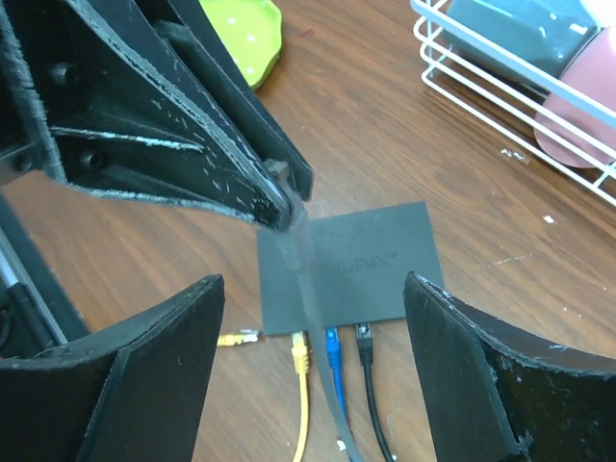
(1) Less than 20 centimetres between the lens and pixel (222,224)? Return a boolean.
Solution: false
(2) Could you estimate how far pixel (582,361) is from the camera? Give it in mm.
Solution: approximately 64 millimetres
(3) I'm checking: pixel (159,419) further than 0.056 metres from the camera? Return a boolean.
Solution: true
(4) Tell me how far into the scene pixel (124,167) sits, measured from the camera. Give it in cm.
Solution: approximately 13.6 centimetres
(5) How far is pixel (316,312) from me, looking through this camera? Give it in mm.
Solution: approximately 324 millimetres
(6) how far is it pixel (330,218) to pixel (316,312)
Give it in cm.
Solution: approximately 8.6 centimetres
